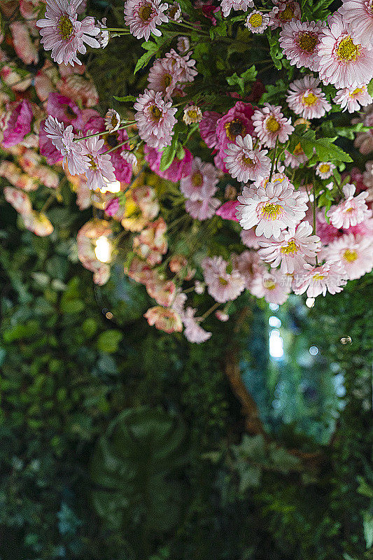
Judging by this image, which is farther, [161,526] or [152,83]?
[161,526]

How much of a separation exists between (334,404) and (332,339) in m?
0.94

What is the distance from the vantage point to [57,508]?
1.49 m

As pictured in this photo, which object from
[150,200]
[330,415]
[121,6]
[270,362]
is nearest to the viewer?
[121,6]

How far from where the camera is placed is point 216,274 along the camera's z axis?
83 cm

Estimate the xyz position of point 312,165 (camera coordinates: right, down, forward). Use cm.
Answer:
(18, -17, 60)

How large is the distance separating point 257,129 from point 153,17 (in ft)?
0.64

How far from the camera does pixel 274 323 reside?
1.91m

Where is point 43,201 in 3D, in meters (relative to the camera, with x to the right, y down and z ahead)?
(-0.46, -0.25, 1.32)

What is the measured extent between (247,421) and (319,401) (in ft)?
3.43

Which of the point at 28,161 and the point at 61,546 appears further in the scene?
the point at 61,546

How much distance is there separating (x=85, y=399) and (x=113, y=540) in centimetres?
50

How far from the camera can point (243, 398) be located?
1.52 meters

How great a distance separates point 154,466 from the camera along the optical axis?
1.51 meters

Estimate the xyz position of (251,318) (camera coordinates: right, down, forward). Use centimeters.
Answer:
(23, 14, 147)

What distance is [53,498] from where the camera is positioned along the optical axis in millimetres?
1481

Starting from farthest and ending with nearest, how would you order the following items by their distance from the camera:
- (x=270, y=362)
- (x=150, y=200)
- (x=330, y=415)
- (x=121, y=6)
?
(x=270, y=362)
(x=330, y=415)
(x=150, y=200)
(x=121, y=6)

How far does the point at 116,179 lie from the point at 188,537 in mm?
1382

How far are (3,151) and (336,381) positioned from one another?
2.20 metres

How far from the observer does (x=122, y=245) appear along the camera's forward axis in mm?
1063

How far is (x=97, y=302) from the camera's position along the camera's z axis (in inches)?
61.3

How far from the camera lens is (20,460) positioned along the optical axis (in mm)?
1440

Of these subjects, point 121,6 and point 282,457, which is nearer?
point 121,6
